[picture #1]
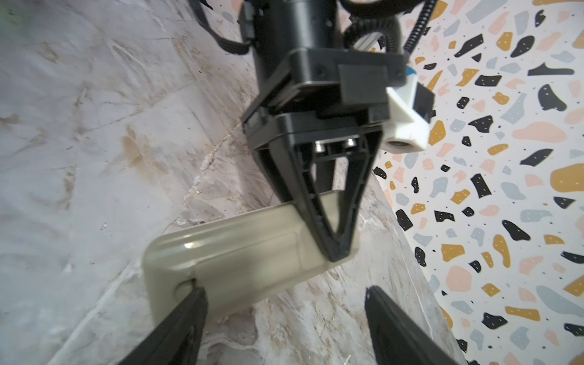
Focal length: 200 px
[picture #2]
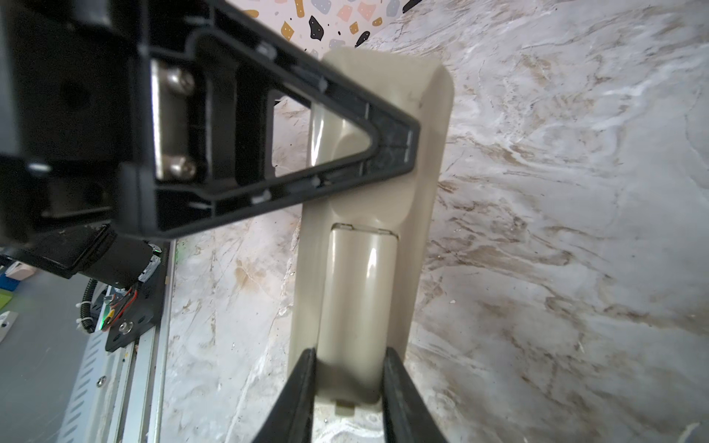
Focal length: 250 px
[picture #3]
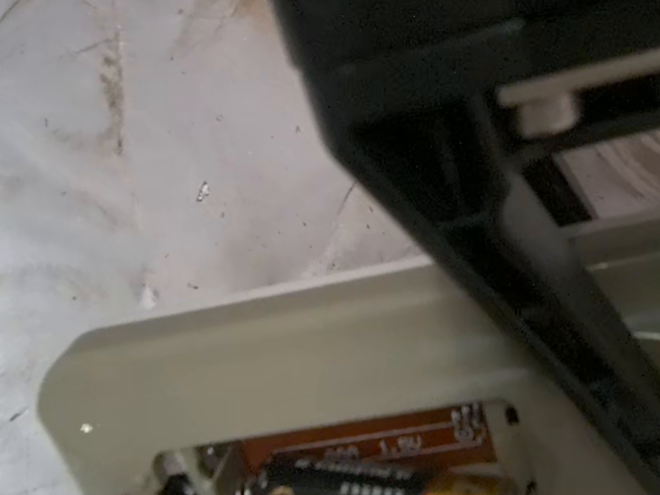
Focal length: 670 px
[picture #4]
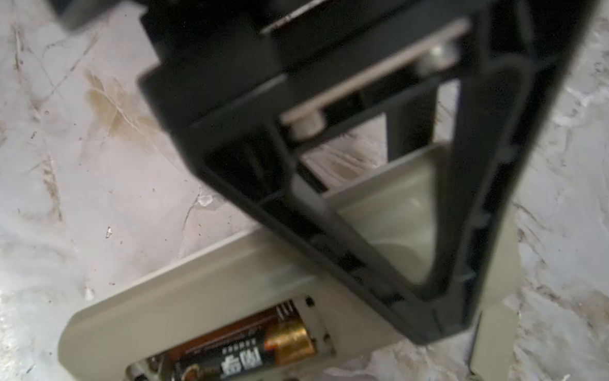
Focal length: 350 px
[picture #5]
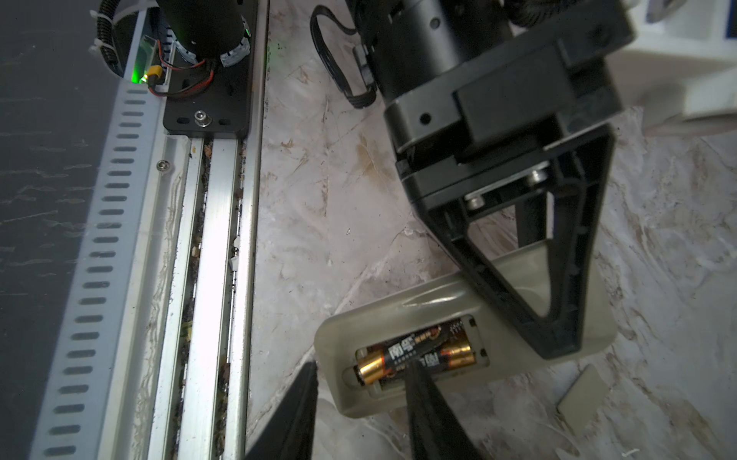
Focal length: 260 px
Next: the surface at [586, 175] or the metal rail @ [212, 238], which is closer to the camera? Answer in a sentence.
I'd say the surface at [586, 175].
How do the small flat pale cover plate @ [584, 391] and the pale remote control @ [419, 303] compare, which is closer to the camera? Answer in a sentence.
It looks like the pale remote control is nearer.
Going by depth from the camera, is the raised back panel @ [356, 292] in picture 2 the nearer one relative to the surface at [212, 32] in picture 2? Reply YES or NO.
NO
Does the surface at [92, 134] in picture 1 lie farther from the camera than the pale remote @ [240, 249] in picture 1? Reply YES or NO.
YES
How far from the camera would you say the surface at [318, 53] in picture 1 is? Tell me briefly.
Around 8.0 cm.
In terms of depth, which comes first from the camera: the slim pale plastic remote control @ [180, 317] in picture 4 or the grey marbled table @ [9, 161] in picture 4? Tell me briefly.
Looks like the slim pale plastic remote control.
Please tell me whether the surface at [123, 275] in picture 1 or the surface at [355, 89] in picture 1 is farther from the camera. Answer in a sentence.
The farther one is the surface at [123, 275] in picture 1.
